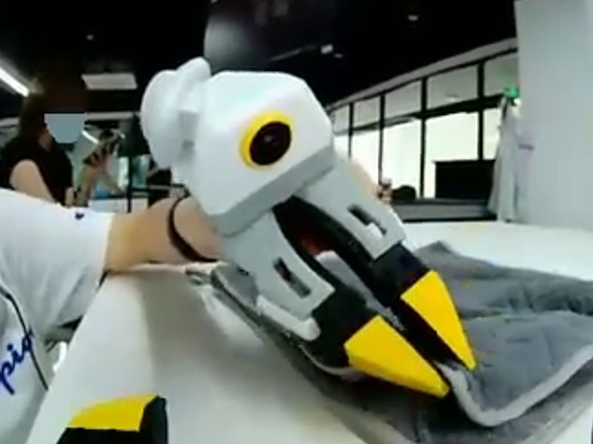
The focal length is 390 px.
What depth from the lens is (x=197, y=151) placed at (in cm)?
18.2

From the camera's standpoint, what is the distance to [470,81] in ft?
13.11

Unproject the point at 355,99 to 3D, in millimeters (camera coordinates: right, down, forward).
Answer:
(908, -1993, 6057)

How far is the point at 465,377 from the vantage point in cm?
14.9

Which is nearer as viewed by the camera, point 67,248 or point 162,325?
point 162,325

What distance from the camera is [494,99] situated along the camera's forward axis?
3.70 m

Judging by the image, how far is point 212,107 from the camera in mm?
176

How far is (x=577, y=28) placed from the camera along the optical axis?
210.7 centimetres

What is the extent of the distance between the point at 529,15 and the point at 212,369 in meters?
3.48

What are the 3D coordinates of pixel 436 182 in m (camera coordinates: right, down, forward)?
(1.671, -0.486, 4.454)

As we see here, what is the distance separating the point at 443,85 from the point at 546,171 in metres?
2.30

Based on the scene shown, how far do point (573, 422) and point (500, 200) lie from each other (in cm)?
279.8

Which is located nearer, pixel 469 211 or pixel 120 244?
pixel 120 244

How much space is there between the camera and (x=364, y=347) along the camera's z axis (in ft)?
0.52

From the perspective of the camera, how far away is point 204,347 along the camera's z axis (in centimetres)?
26.5

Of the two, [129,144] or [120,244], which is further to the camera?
[129,144]

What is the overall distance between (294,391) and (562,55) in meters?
3.20

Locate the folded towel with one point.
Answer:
(533, 325)
